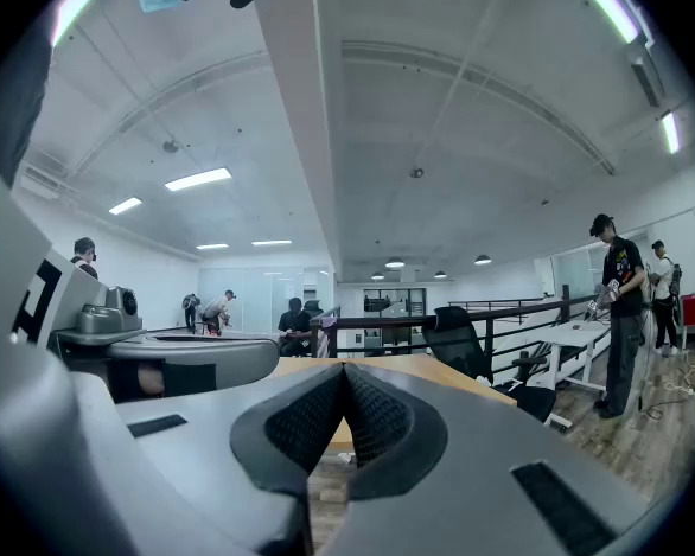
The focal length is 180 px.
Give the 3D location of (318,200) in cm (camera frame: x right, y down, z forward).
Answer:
(-30.7, -81.6, 179.5)

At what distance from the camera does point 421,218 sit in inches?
172.82

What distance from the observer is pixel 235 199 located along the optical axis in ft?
11.891

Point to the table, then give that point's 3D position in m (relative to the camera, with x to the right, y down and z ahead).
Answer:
(388, 363), at (0.262, 0.547, 1.067)

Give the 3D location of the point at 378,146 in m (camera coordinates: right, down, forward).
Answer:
(0.482, -2.022, 2.372)

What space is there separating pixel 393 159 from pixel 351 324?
9.018 feet

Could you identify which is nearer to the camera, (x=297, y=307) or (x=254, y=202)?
(x=297, y=307)

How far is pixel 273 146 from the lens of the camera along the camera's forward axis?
240.8 centimetres

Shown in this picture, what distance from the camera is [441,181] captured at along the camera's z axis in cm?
301.5

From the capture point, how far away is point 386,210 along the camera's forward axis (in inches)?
162.02

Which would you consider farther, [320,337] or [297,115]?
[320,337]

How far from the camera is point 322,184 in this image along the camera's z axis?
1531 millimetres

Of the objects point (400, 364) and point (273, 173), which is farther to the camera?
point (273, 173)

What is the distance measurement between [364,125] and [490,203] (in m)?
3.474

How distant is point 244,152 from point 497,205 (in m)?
5.489

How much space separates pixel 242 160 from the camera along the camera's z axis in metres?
2.581

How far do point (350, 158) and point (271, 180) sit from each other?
1.695m

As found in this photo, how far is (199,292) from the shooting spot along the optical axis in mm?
5597
